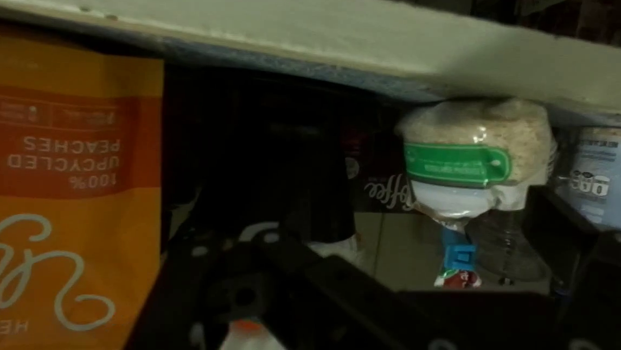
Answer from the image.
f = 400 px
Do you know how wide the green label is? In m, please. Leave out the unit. 0.020
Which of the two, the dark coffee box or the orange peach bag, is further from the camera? dark coffee box
